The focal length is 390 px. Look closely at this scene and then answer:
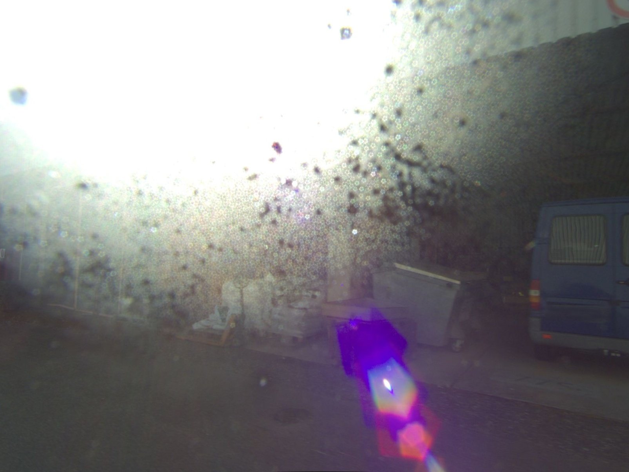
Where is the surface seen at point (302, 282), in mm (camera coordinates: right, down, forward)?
(-261, 976, 8383)

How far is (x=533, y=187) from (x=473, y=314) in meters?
9.16

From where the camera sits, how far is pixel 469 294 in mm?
6617

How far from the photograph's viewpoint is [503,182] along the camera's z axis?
14601 millimetres

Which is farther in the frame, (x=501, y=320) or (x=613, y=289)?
(x=501, y=320)

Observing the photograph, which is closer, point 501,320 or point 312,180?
point 501,320

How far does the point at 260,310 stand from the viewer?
7.30 metres

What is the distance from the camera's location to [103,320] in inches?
342

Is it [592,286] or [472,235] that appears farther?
[472,235]

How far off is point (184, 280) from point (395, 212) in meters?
13.9

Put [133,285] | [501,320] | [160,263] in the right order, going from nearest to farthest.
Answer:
[160,263] < [501,320] < [133,285]

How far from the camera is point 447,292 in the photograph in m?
6.19

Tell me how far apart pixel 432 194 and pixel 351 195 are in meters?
3.74

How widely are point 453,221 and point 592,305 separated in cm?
1443

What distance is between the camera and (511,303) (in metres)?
11.9

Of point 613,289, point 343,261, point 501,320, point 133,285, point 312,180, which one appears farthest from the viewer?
point 312,180

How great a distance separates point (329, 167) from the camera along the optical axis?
48.2ft

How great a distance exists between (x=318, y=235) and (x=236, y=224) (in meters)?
3.18

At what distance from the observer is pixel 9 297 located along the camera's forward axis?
9.98 m

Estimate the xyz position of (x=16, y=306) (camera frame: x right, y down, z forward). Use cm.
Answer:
(-768, 175, 1006)

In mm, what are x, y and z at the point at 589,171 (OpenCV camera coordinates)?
(9068, -2045, 12611)

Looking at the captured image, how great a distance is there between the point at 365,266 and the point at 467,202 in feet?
40.0

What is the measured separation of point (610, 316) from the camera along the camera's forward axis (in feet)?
15.4
